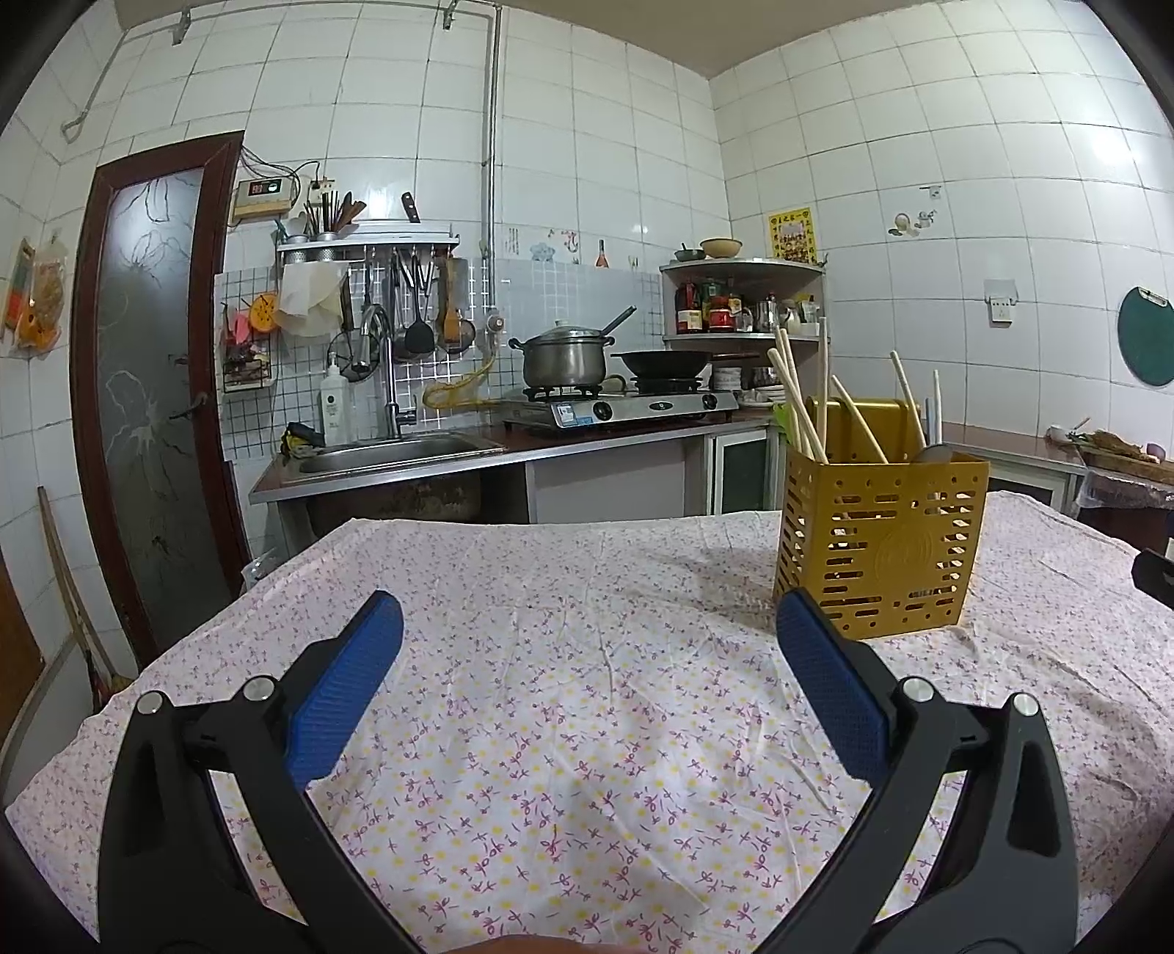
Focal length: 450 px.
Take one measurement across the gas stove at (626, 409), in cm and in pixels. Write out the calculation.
Physical span ≈ 78.9 cm
Opposite edges: (495, 413), (736, 406)
Span in the image = √((736 - 495)² + (413 - 406)²) = 241 px
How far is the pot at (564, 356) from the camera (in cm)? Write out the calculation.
Physical span ≈ 17.6 cm
Opposite edges: (572, 326), (586, 386)
Span in the image = √((586 - 572)² + (386 - 326)²) = 62 px
Distance = focal length × physical span / span in the image = 450 × 17.6 / 62 = 127.7 cm
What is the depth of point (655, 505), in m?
1.330
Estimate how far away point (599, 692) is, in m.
0.242
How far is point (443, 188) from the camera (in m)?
1.305
